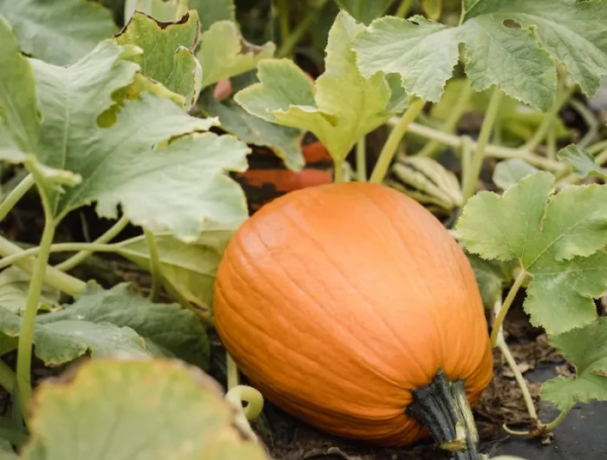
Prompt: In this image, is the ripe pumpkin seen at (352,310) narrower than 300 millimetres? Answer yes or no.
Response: Yes.

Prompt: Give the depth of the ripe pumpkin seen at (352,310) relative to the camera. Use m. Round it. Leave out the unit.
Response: 0.97

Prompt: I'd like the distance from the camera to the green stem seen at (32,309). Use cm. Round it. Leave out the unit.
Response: 89

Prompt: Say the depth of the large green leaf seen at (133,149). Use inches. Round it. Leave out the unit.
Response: 34

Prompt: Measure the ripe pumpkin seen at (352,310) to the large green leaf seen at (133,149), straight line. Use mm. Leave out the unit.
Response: 243

